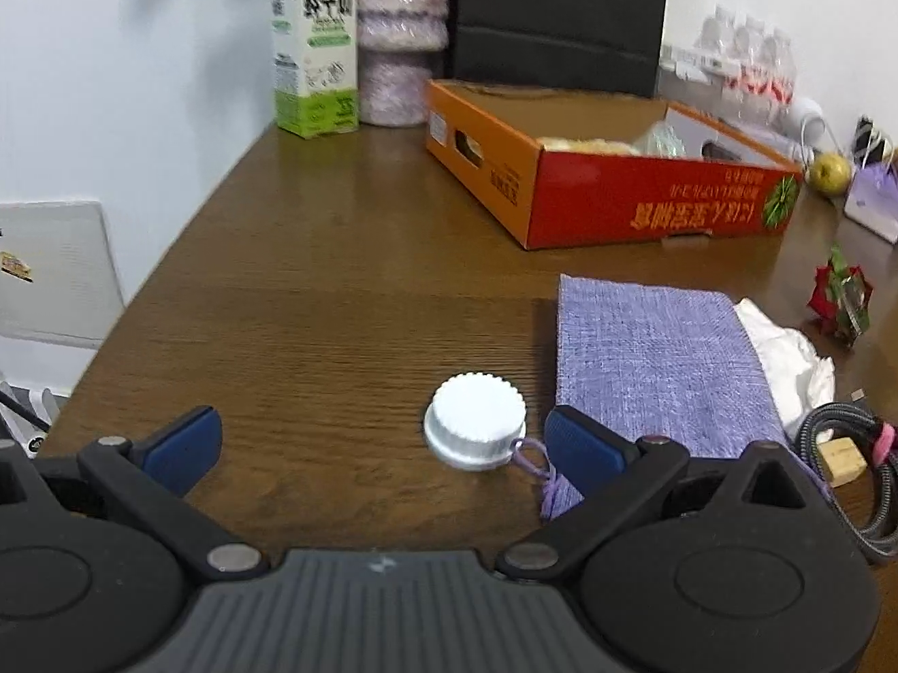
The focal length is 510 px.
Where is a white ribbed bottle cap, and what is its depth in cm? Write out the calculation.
Pixel: (475, 431)
Edge pixels: (431, 400), (516, 442)
Apparent size = sqrt((516 - 431)^2 + (442 - 400)^2) = 95 px
Actual size: about 3.7 cm
Distance from the camera = focal length * actual size / apparent size = 510 * 3.7 / 95 = 19.9 cm
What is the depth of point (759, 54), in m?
0.570
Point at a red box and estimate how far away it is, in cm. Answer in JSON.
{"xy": [611, 179], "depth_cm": 31.0}
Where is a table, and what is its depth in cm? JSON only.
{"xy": [318, 274], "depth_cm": 30.4}
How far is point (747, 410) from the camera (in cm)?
15.6
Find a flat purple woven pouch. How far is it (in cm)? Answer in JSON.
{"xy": [659, 363], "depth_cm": 19.2}
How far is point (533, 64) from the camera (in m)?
0.536
